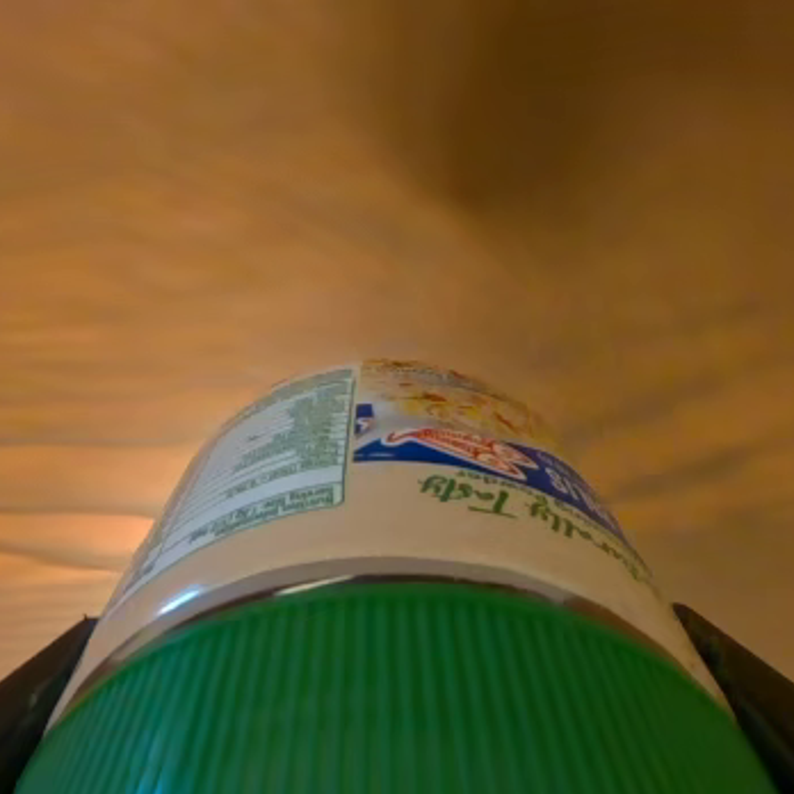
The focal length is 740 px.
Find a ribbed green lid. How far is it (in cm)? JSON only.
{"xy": [414, 699], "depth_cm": 5.0}
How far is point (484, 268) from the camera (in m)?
0.216
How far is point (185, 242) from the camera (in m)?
0.223
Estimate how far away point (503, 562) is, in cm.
6.2
